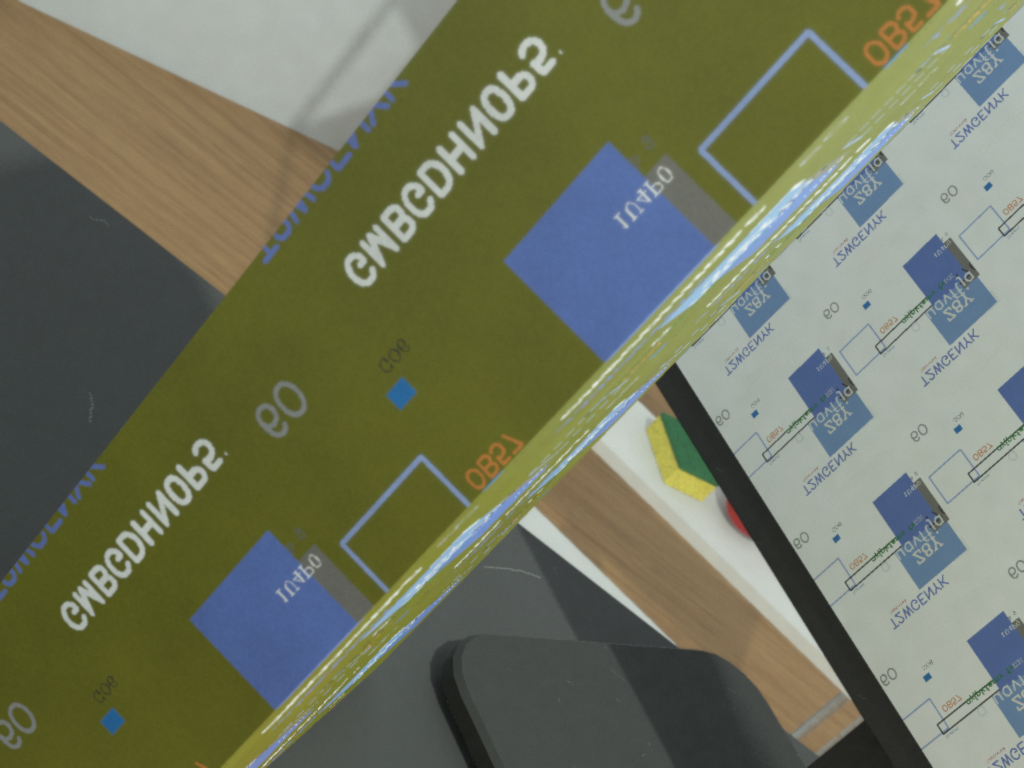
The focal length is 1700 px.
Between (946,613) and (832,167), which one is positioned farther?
(946,613)

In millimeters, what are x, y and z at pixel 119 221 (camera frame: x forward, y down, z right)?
(623, -59, -144)

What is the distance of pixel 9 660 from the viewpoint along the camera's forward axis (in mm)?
322

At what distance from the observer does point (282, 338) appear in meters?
0.282

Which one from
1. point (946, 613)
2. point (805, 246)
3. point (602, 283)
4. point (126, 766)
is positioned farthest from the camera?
point (805, 246)

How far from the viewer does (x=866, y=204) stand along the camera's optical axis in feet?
1.836

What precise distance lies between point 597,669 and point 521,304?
352 mm

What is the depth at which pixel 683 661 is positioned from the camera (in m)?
0.639

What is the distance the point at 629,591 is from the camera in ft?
8.636

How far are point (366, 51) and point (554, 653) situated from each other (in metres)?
2.459

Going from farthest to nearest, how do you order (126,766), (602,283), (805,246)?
(805,246), (126,766), (602,283)

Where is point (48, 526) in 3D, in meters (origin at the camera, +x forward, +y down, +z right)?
(0.311, 0.026, -0.085)

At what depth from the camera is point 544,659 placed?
58.0cm

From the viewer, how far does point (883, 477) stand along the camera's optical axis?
0.539 meters

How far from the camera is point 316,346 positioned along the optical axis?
0.280m

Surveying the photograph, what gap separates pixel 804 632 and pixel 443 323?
1712mm

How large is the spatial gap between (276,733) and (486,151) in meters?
0.163

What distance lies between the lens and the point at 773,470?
568 millimetres

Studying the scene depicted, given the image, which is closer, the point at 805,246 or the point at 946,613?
the point at 946,613

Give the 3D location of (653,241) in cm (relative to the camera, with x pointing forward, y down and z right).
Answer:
(25.4, -2.1, 2.1)

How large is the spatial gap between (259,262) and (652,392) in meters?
2.952

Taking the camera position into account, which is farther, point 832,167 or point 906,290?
point 906,290

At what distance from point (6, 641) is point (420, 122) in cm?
13.4
